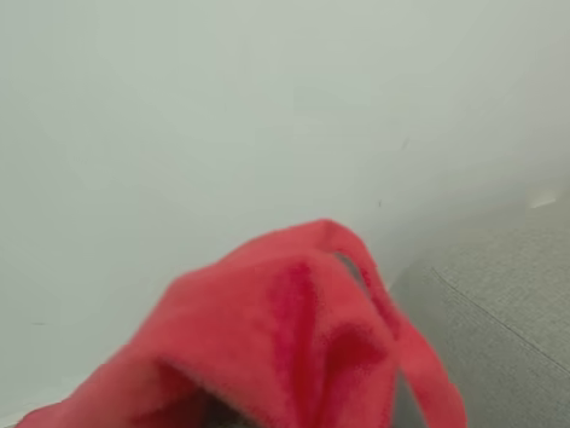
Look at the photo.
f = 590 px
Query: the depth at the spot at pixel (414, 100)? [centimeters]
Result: Looks like 83.9 cm.
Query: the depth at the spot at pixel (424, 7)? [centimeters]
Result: Looks like 77.3 cm.
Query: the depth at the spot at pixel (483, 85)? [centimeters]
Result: Looks like 90.1 cm.
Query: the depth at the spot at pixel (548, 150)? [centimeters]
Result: Looks like 107.4 cm.
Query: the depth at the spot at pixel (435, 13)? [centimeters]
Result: Looks like 78.8 cm.
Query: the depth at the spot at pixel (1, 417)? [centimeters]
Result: Looks like 71.3 cm.
